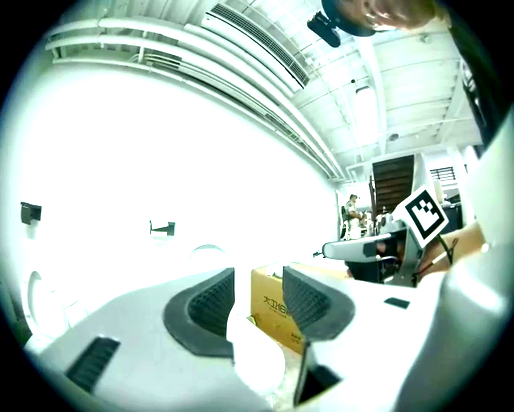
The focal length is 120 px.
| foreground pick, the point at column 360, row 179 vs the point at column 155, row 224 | point at column 155, row 224 |
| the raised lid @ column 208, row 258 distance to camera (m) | 0.7 |
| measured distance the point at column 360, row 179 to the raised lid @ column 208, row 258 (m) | 5.1 |
